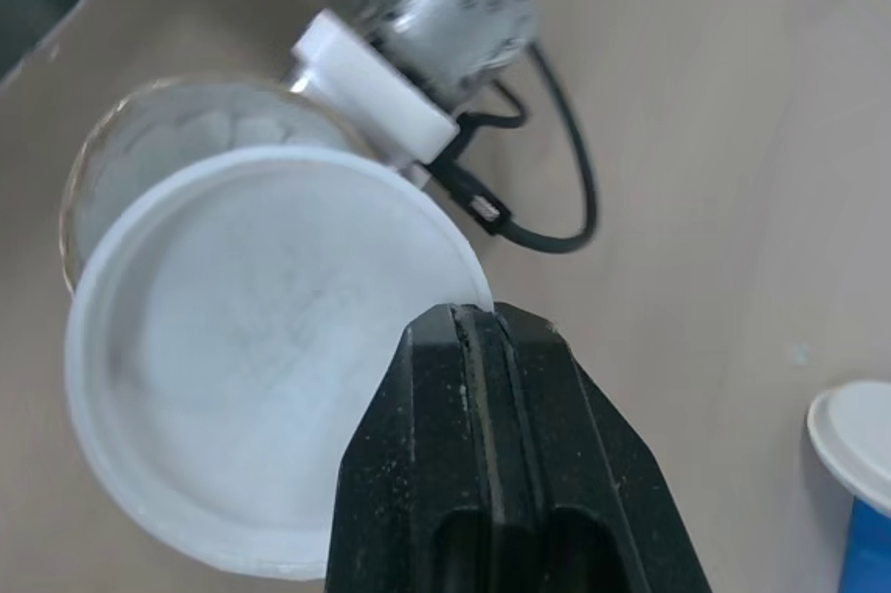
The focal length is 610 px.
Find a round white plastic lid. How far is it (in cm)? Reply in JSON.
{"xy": [249, 300], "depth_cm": 10.4}
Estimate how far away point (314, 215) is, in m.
0.102
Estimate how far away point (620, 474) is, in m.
0.061
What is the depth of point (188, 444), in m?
0.096
